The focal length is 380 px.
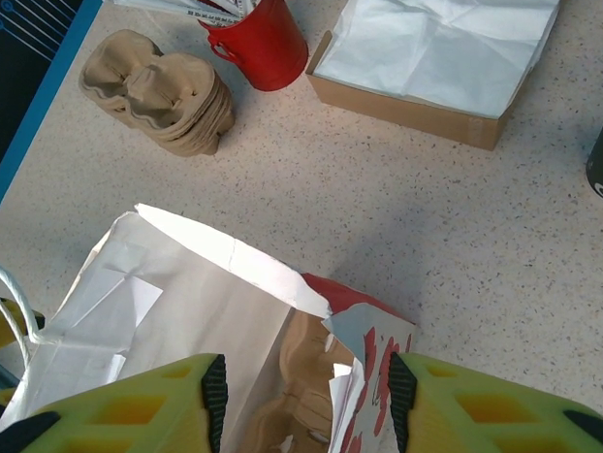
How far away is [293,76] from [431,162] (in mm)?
213

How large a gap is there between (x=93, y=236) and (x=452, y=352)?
49.6 cm

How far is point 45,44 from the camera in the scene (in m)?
0.724

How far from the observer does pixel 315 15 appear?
20.08 inches

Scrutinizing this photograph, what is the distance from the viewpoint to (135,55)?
50.9 centimetres

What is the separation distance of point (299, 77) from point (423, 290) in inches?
12.16

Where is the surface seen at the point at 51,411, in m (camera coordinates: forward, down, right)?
(0.064, 0.032, -0.043)

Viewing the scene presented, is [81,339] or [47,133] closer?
[81,339]

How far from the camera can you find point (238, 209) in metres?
0.468

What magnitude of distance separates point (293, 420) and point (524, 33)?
424 millimetres

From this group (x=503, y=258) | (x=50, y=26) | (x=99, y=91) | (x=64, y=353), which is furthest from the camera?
(x=50, y=26)

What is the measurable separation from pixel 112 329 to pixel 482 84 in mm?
359

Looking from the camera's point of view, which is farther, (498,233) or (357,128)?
(357,128)

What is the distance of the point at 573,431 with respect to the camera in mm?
57

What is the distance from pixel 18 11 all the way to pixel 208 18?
51.3 centimetres

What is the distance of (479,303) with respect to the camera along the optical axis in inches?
13.47

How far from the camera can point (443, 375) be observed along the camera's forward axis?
0.076 m

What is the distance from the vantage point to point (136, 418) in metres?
0.073

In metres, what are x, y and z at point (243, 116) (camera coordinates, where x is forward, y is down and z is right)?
(0.506, -0.146, -0.077)

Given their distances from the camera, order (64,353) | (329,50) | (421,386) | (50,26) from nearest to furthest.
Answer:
(421,386) → (64,353) → (329,50) → (50,26)

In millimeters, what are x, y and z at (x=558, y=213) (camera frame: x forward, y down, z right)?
(339, -11, 232)

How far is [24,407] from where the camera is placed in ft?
0.558
